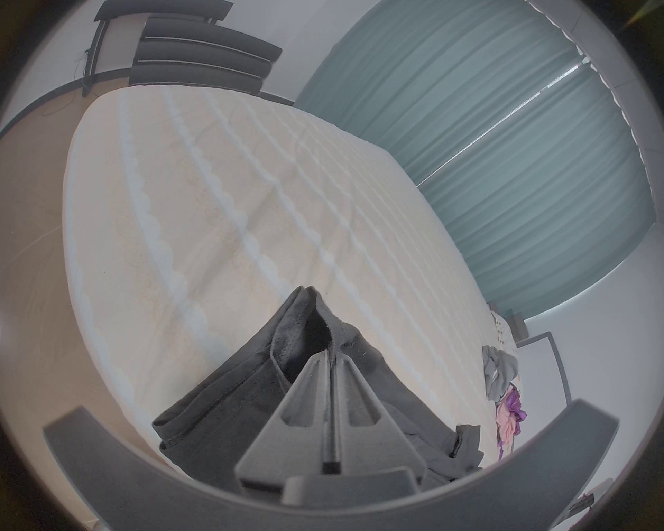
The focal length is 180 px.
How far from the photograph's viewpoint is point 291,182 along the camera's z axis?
23.9 cm

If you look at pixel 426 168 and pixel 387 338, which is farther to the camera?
pixel 426 168

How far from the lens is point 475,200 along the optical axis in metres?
1.151

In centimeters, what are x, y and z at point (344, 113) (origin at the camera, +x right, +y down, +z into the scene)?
(13.0, -145.3, 139.6)

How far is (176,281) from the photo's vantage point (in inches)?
4.14

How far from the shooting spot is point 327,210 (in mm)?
263

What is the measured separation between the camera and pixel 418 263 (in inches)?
16.28

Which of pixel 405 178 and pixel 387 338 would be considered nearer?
pixel 387 338

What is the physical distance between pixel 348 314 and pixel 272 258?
0.104m

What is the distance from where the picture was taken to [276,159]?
243mm

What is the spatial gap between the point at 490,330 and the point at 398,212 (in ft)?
3.327

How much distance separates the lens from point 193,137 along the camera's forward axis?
0.160 metres

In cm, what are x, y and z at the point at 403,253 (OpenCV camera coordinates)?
(15.7, -2.6, 37.7)

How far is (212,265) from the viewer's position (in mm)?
128

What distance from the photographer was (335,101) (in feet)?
4.513

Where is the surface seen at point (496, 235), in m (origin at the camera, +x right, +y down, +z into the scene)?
(1.371, -0.249, 1.152)

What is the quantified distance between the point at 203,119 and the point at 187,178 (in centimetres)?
14.1

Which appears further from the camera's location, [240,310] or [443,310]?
[443,310]

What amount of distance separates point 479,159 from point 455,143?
8.59 inches

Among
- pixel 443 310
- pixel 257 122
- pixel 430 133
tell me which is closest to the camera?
pixel 257 122

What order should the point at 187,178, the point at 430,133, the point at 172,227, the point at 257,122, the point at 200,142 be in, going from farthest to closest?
the point at 430,133, the point at 257,122, the point at 200,142, the point at 187,178, the point at 172,227

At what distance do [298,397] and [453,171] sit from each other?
1671 mm
